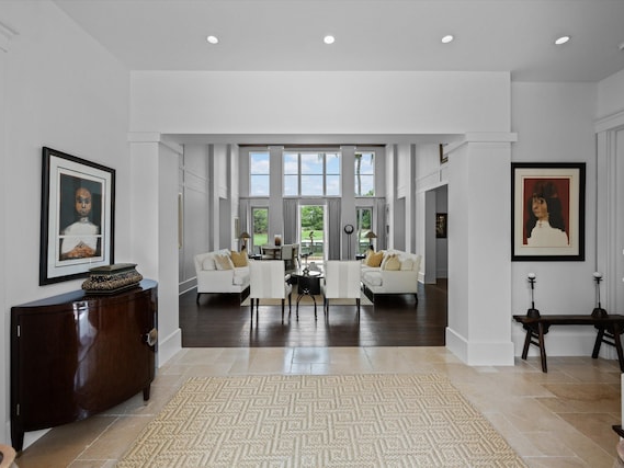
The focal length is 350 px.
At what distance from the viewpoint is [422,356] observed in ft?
12.0

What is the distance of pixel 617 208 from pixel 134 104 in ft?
16.3

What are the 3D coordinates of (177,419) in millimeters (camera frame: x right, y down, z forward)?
(-963, 1322, 2464)

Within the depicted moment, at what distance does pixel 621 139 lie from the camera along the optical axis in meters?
3.52

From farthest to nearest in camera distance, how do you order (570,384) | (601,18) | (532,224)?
(532,224)
(570,384)
(601,18)

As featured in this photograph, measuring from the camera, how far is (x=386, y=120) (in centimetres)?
344

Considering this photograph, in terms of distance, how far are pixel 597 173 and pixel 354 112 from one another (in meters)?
2.62

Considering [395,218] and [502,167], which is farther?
[395,218]

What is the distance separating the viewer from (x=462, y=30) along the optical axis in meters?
2.75

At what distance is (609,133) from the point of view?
140 inches

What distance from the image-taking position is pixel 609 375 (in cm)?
323

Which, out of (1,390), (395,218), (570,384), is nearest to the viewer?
(1,390)

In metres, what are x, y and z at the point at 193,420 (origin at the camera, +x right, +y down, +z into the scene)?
(-0.84, 1.32, 2.45)

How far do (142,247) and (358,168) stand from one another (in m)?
9.89

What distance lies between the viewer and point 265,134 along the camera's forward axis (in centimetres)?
344

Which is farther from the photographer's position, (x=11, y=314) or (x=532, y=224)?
(x=532, y=224)

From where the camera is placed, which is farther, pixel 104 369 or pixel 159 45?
pixel 159 45

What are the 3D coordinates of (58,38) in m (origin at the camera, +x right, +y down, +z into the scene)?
(-1.79, -1.38, 2.43)

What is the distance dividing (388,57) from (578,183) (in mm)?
2393

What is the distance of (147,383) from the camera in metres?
2.60

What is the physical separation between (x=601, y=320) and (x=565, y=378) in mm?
671

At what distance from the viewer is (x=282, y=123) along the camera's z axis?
11.2 ft

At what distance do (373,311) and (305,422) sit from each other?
3.37 meters
